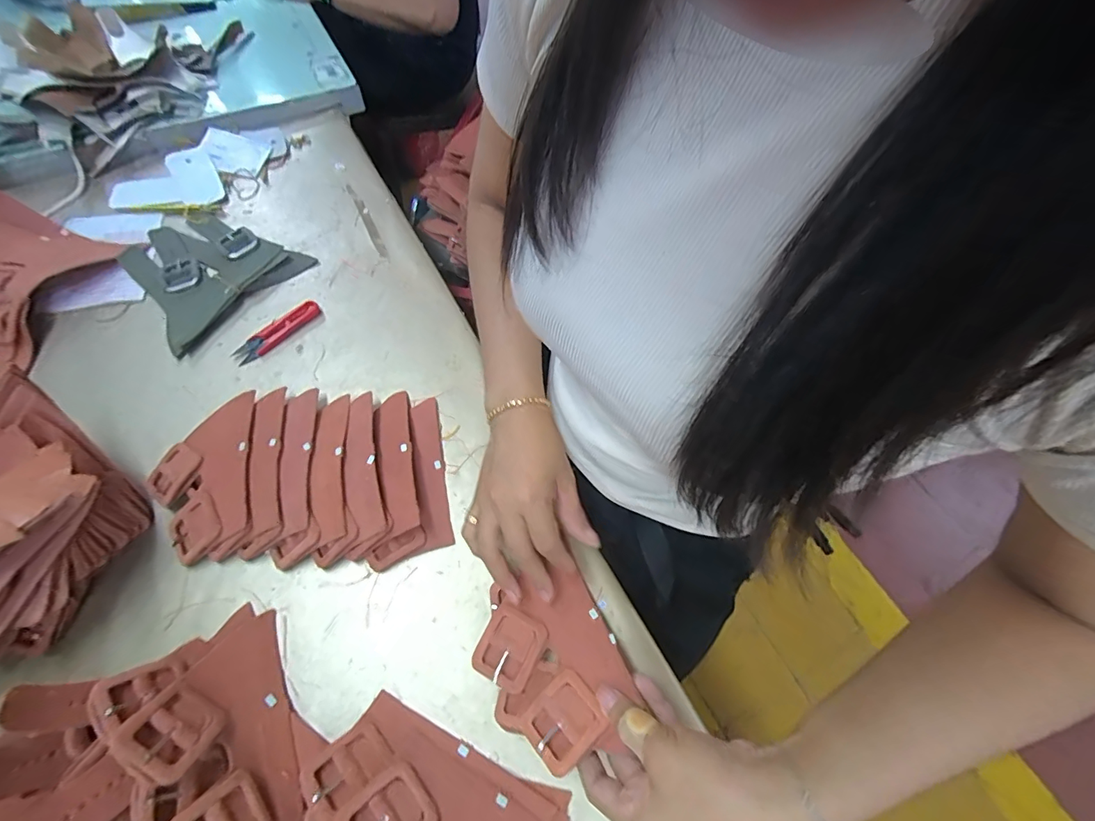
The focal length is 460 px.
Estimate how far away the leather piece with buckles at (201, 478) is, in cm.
41.8
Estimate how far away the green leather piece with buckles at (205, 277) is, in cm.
55.1
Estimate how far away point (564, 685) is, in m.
0.33
